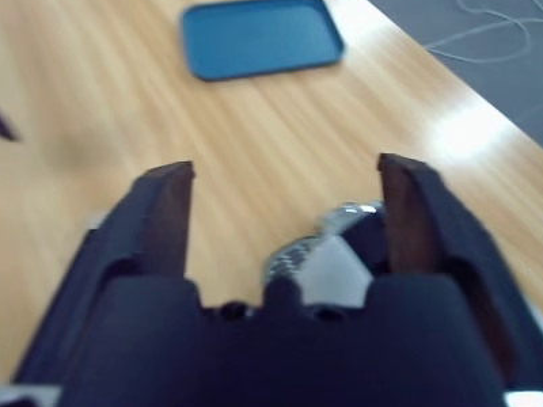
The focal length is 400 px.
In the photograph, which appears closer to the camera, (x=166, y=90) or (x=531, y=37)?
(x=166, y=90)

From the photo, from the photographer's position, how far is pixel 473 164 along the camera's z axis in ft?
1.662

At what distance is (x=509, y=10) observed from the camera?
1914 millimetres

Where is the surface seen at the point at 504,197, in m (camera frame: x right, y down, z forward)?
(0.283, -0.007, 0.482)

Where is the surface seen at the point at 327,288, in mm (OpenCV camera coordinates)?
(30, 45, 214)

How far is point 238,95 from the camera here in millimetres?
564

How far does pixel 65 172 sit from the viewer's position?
0.497 m

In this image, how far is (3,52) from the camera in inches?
23.76

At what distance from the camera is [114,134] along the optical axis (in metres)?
0.527

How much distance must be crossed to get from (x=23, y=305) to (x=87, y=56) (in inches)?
14.73

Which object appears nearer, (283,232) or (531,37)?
(283,232)

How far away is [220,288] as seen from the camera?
42.6 centimetres

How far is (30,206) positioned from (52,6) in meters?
0.393

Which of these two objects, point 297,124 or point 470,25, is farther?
point 470,25

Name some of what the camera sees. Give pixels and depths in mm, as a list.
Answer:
- blue tray (262, 37): 628 mm

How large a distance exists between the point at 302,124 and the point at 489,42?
1.692m

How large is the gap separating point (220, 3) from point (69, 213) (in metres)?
0.415

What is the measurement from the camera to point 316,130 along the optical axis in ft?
1.749
